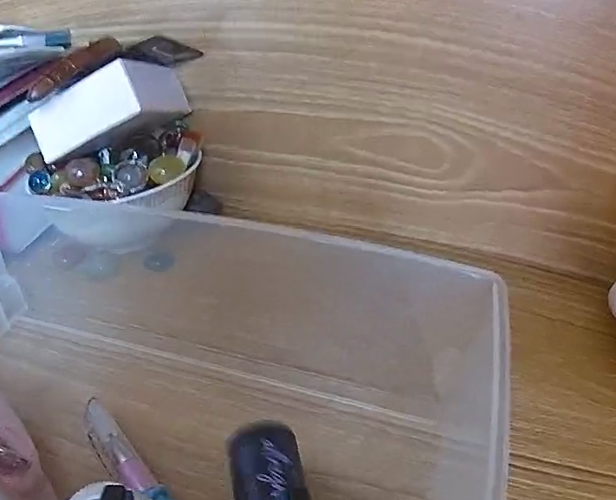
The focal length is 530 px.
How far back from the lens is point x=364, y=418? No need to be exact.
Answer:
23 cm
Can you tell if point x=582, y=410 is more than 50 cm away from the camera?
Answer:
nope
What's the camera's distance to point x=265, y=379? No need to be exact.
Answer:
24 cm
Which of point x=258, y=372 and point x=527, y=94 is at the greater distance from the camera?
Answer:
point x=527, y=94
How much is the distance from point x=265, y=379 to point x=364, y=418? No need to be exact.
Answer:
5 cm
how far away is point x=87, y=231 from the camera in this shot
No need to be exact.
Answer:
24 cm
